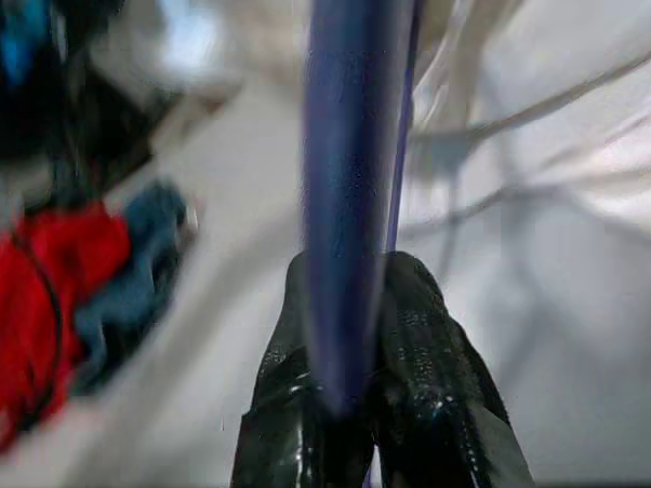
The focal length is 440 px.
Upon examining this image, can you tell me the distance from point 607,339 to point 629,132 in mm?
99

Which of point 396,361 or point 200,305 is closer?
point 396,361

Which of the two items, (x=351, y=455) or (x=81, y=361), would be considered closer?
(x=351, y=455)

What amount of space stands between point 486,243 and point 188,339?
0.976ft

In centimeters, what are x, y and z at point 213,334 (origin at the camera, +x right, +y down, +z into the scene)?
(-10.2, 8.2, 39.7)

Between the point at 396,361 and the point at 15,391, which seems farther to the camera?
the point at 15,391

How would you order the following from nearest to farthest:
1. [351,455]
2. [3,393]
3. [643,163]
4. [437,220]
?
[351,455] → [643,163] → [437,220] → [3,393]

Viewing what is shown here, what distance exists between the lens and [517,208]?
23.7 cm

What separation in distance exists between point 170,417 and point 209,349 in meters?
0.061

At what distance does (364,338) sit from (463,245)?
0.202 metres

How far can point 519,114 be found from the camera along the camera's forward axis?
0.860 ft

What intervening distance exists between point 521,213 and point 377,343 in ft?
0.644

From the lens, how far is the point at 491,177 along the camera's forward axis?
0.837ft

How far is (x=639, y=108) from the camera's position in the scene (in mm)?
204

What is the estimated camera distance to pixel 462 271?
0.245 m

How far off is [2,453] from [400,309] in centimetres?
54.9

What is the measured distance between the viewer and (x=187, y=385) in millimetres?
375

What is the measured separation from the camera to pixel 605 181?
20.2 centimetres

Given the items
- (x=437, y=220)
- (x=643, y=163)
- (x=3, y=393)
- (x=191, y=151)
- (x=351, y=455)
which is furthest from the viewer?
(x=191, y=151)

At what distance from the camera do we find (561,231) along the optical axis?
0.213m

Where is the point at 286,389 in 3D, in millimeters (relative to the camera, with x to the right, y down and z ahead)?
(-5, 20, 60)

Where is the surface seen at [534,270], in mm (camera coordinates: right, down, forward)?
(103, 13, 215)

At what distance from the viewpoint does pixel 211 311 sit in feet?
1.396
